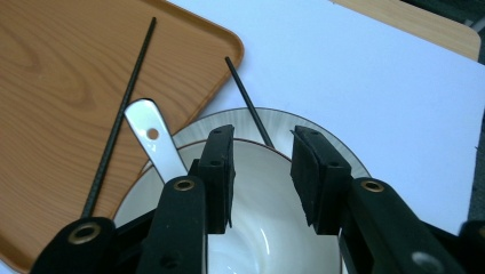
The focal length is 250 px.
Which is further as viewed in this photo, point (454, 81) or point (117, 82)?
point (454, 81)

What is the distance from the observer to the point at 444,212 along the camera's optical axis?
206 mm

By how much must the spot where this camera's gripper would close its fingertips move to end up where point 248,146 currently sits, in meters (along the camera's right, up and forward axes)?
(-0.005, 0.001, 0.032)

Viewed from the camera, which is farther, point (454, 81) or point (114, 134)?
point (454, 81)

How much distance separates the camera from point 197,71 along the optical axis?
252 mm

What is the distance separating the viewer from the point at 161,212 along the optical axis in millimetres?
60

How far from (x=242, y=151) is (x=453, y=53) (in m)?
0.305

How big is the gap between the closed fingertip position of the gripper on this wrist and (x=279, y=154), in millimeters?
30

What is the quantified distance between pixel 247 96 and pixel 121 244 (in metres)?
0.191

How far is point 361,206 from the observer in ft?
0.208

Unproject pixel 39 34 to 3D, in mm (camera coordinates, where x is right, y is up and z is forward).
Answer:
(-216, 109, 263)

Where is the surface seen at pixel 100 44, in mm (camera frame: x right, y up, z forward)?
(-150, 99, 261)

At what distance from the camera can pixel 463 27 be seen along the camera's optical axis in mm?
330

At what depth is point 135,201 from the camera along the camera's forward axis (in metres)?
0.130

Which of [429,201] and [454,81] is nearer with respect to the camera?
[429,201]

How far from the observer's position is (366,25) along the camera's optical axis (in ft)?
0.983

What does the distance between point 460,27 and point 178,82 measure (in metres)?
0.375

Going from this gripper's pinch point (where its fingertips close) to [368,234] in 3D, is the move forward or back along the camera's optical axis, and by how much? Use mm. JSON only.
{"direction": "back", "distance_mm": 54}

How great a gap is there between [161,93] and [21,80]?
0.440 ft

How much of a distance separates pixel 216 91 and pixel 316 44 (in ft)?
0.432

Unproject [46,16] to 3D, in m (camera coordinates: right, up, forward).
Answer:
(-0.217, 0.134, 0.274)

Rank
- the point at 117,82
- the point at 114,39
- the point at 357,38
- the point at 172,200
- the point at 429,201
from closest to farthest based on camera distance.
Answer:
the point at 172,200, the point at 429,201, the point at 117,82, the point at 114,39, the point at 357,38

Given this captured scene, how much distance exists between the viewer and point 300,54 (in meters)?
0.274

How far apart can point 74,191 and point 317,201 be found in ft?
0.644

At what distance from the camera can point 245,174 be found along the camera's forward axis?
6.23 inches

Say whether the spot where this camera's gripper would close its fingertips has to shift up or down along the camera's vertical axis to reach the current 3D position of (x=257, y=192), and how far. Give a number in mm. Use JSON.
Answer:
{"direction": "down", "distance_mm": 30}

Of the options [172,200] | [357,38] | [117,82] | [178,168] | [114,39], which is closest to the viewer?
[172,200]
